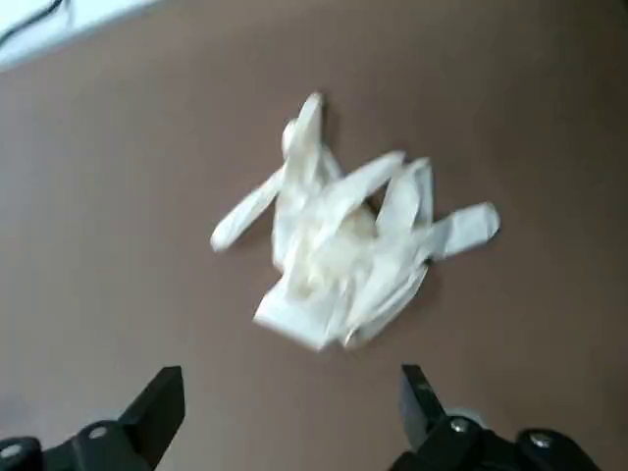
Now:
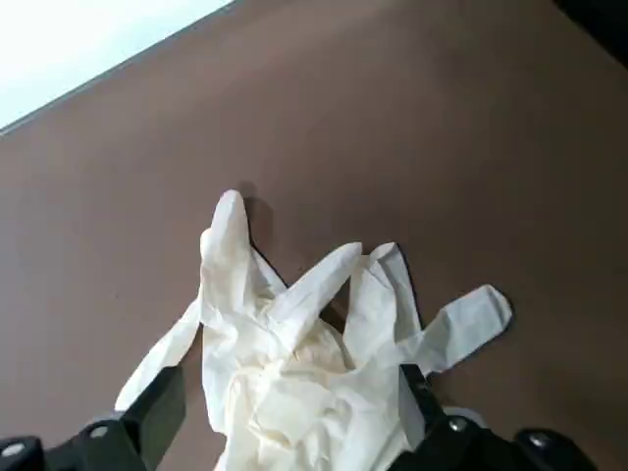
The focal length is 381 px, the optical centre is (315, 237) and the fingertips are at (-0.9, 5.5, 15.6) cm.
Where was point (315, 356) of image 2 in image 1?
[355, 228]
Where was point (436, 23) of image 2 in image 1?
out of view
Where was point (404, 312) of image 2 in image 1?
[423, 210]
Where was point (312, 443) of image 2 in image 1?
[344, 281]
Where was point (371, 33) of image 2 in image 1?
out of view
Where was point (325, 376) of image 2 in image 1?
[360, 241]
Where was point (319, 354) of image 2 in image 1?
[358, 227]
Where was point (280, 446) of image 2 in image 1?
[322, 279]
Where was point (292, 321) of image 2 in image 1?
[344, 201]
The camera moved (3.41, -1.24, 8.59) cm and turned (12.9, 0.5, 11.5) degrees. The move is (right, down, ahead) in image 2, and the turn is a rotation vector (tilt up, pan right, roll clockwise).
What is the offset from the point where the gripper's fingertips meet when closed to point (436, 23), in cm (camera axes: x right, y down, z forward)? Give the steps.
Match in image 1: out of view, so can't triangulate
Depth: about 27.5 cm
Right of the camera: about 8.8 cm
Down from the camera: about -15.6 cm
From the fingertips = (right, down, depth) - fingertips = (8.8, -15.6, 27.5) - (-0.9, 5.5, 15.6) = (9.7, -21.1, 11.9) cm
Between the fingers? no
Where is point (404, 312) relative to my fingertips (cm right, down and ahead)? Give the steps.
Match in image 1: (423, 210)
Lens distortion: small
Corrected for the turn = (423, 210) rotated by (-12.9, -0.5, -11.5) degrees = (421, 275)
Parallax in y = 275 - 312 = -37 px
Pixels from centre = 275 - 237 = 38 px
Depth = (focal length * move down - pixels from centre * move ahead) / parallax = (381 * (-1.24) - 38 * 8.59) / (-37) = (-472.44 - 326.42) / (-37) = -798.86 / (-37) = 21.6 cm
Right of the camera = (x - centre x) * depth / focal length = (404 - 315) * 21.6 / 381 = 5.0 cm
Down from the camera = (y - centre y) * depth / focal length = (312 - 237) * 21.6 / 381 = 4.3 cm
From the fingertips = (right, down, depth) - fingertips = (5.0, 4.3, 21.6) - (-0.9, 5.5, 15.6) = (5.9, -1.2, 6.0) cm
Between the fingers? no
